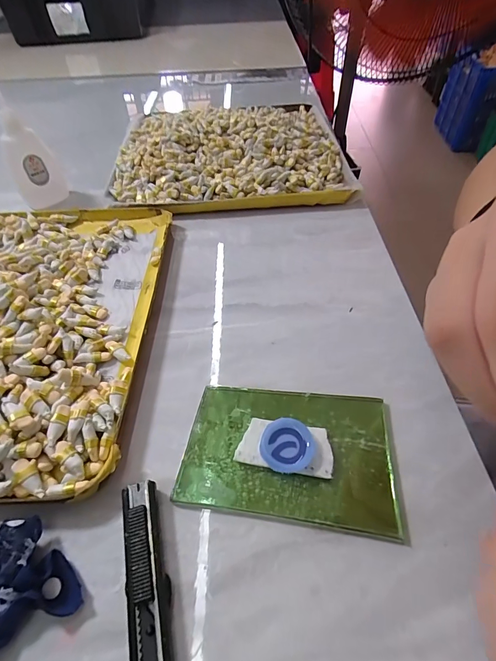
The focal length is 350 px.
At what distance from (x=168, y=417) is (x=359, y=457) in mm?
104

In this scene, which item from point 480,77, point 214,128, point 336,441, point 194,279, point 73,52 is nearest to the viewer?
point 336,441

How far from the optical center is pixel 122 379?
0.676 feet

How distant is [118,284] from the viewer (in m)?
0.268

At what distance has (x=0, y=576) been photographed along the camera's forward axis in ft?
0.472

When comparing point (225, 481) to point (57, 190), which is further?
point (57, 190)

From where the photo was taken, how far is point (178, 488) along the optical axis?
0.174 metres

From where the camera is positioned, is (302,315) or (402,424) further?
(302,315)

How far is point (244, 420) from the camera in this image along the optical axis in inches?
7.58

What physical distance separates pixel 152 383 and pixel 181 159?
0.243 metres

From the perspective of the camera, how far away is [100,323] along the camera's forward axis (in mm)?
243

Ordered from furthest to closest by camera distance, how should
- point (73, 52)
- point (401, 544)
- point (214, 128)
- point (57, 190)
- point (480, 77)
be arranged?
1. point (480, 77)
2. point (73, 52)
3. point (214, 128)
4. point (57, 190)
5. point (401, 544)

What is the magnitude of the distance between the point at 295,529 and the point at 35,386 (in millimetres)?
152

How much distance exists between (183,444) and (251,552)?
2.42 inches

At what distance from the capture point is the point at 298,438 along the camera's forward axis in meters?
0.182

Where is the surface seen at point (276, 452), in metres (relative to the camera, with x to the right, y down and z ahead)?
(0.014, 0.062, 0.178)

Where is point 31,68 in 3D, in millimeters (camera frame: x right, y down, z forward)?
(-467, -565, 764)

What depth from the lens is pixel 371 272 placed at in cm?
27.3

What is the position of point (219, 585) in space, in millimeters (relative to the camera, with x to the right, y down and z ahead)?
(-12, 108, 150)

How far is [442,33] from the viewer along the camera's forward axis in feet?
2.026

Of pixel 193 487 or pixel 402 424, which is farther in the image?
pixel 402 424

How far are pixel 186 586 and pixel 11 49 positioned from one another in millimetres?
1029

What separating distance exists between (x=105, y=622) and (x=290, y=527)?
8.4 cm
